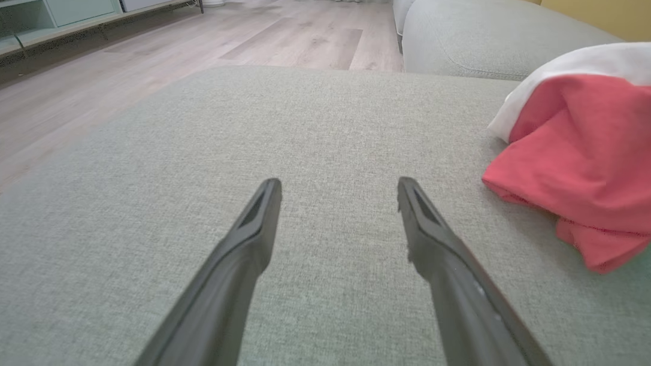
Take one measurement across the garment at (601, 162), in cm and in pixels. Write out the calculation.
Actual size ≈ 12.6 cm
Opposite edges: (601, 45), (601, 272)
Apparent size = 272 − 45 = 227 px
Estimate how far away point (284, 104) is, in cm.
31.4
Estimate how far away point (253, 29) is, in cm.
217.1
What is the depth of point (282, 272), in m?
0.161
